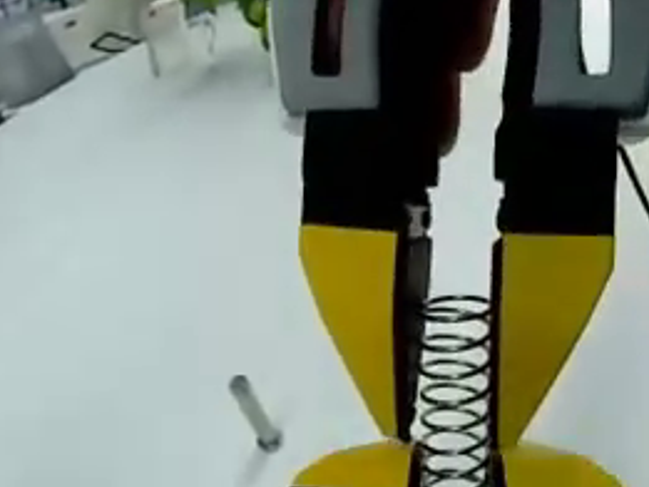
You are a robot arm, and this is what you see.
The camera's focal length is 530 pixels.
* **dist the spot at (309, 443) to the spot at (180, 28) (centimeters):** 85
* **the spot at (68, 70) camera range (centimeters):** 219
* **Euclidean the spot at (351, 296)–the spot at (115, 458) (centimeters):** 28
